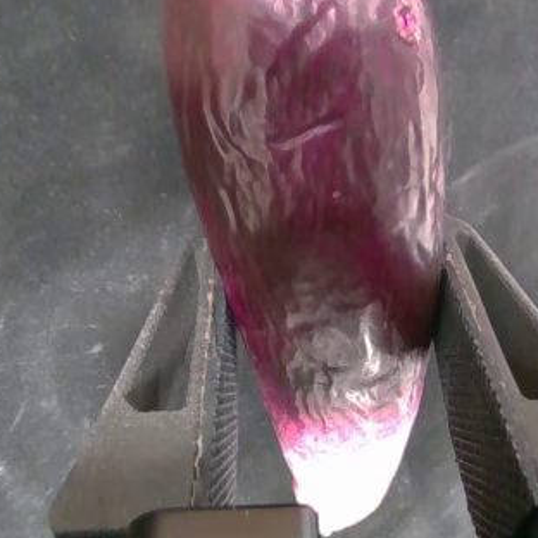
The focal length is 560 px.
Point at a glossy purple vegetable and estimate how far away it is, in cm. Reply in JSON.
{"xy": [300, 59], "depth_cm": 7.4}
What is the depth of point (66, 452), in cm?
13.9
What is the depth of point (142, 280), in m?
0.14
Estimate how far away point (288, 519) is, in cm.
6.1
